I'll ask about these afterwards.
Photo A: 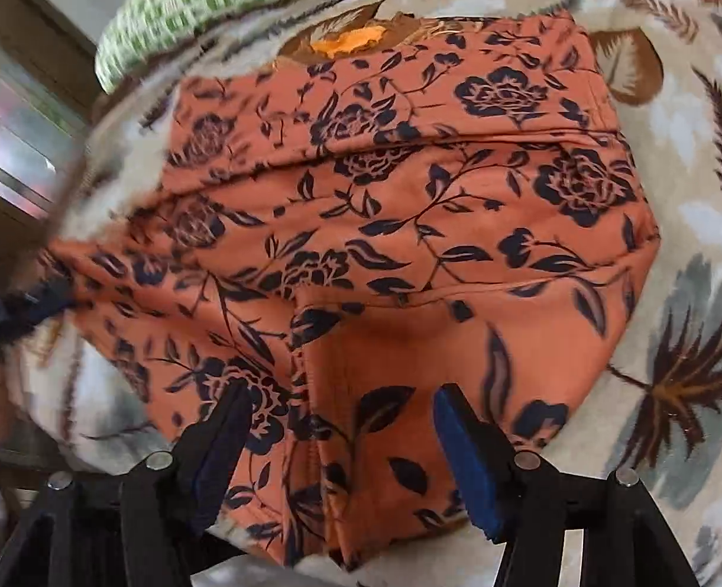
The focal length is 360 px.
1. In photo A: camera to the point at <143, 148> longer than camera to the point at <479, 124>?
Yes.
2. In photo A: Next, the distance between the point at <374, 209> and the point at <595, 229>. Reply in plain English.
As the crow flies, the point at <374, 209> to the point at <595, 229> is 149 millimetres.
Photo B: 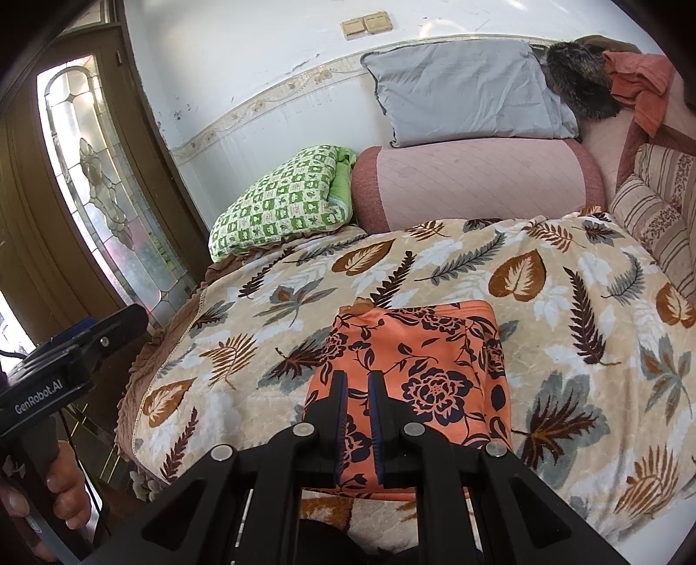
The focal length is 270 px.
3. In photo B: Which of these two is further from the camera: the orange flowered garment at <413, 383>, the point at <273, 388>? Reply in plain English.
Of the orange flowered garment at <413, 383> and the point at <273, 388>, the one sitting further away is the point at <273, 388>.
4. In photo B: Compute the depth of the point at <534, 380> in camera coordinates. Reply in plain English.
From the lens, the point at <534, 380> is about 257 millimetres away.
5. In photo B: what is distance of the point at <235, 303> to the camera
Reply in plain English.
The z-distance from the camera to the point at <235, 303> is 619 millimetres.
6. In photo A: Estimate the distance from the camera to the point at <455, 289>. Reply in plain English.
The estimated depth of the point at <455, 289> from the camera is 196 millimetres.
